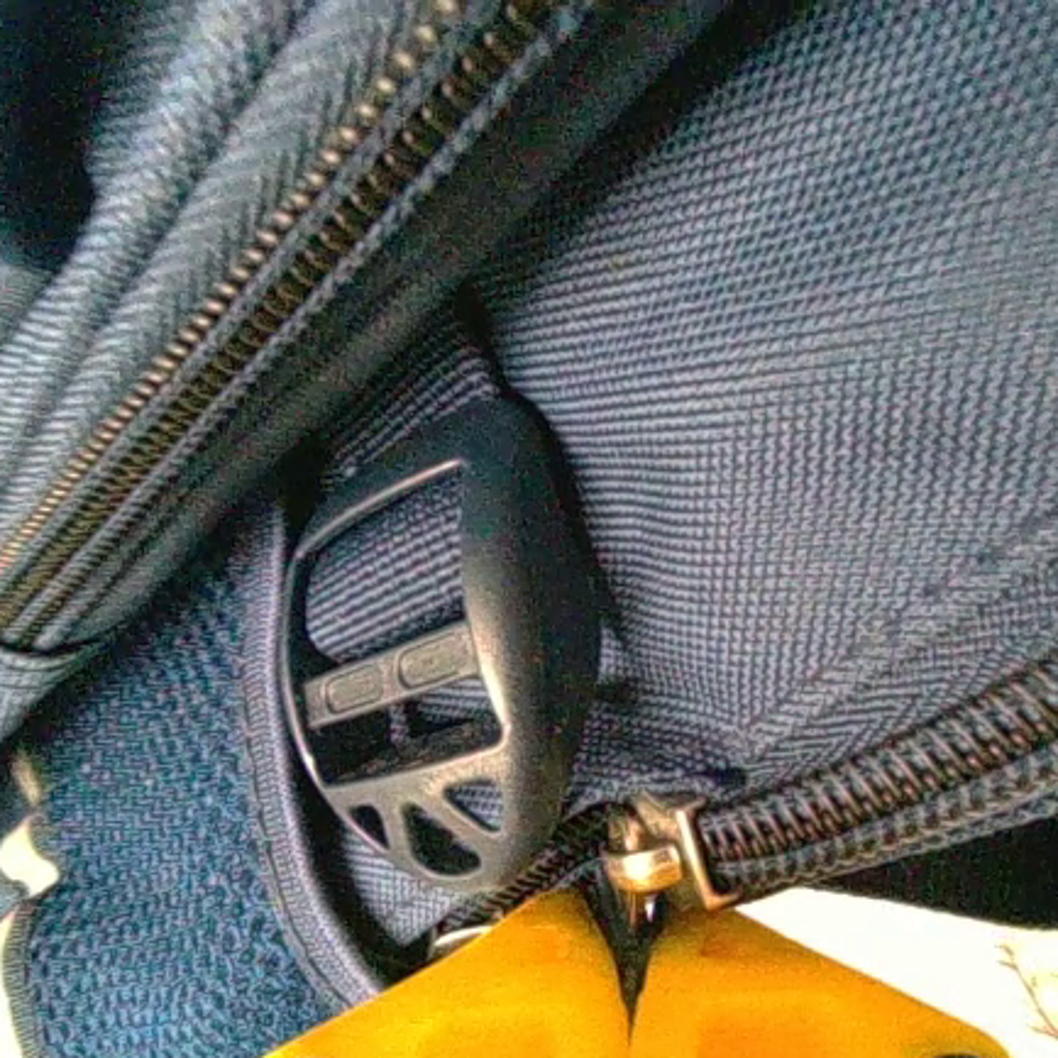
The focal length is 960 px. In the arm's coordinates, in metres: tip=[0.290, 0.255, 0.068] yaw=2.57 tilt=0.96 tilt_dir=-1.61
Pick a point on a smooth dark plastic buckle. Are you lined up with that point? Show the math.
Smooth dark plastic buckle: at (421, 795)
Going straight down, the gripper lands at: (851, 939)
Gap right in the image ~ -0.006 m
Gap up in the image ~ 0.014 m
Image right, in the arm's axes = (cos(yaw), sin(yaw)) = (cos(2.57), sin(2.57)) = (-0.841, 0.541)
Image up, in the arm's axes = (-sin(yaw), cos(yaw)) = (-0.541, -0.841)
Move = gap right * image right + gap up * image up = -0.006 * (-0.841, 0.541) + 0.014 * (-0.541, -0.841) = (-0.003, -0.015) m
New position = tip + move = (0.290, 0.255) + (-0.003, -0.015) = (0.287, 0.240) m
Distance to move = sqrt((-0.003)**2 + (-0.015)**2) = 0.015 m
Lined up (within 0.02 m)? 0.015 < 0.02, so yes
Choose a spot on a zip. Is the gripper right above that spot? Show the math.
Zip: at (709, 856)
Going straight down, the gripper lands at: (851, 939)
Gap right in the image ~ 0.016 m, after correcting for the viewing angle (in raw pixels, the point is left of the landing spot)
Gap up in the image ~ 0.008 m
Image right, in the arm's axes = (cos(yaw), sin(yaw)) = (cos(2.57), sin(2.57)) = (-0.841, 0.541)
Image up, in the arm's axes = (-sin(yaw), cos(yaw)) = (-0.541, -0.841)
Move = gap right * image right + gap up * image up = 0.016 * (-0.841, 0.541) + 0.008 * (-0.541, -0.841) = (-0.018, 0.002) m
New position = tip + move = (0.290, 0.255) + (-0.018, 0.002) = (0.272, 0.257) m
Distance to move = sqrt((-0.018)**2 + 0.002**2) = 0.018 m
Lined up (within 0.02 m)? 0.018 < 0.02, so yes
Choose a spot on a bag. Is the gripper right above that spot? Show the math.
Bag: at (453, 458)
Going straight down, the gripper lands at: (851, 939)
Gap right in the image ~ 0.004 m
Gap up in the image ~ 0.040 m
Image right, in the arm's axes = (cos(yaw), sin(yaw)) = (cos(2.57), sin(2.57)) = (-0.841, 0.541)
Image up, in the arm's axes = (-sin(yaw), cos(yaw)) = (-0.541, -0.841)
Move = gap right * image right + gap up * image up = 0.004 * (-0.841, 0.541) + 0.040 * (-0.541, -0.841) = (-0.025, -0.031) m
New position = tip + move = (0.290, 0.255) + (-0.025, -0.031) = (0.265, 0.224) m
Distance to move = sqrt((-0.025)**2 + (-0.031)**2) = 0.040 m
Lined up (within 0.02 m)? 0.040 >= 0.02, so no
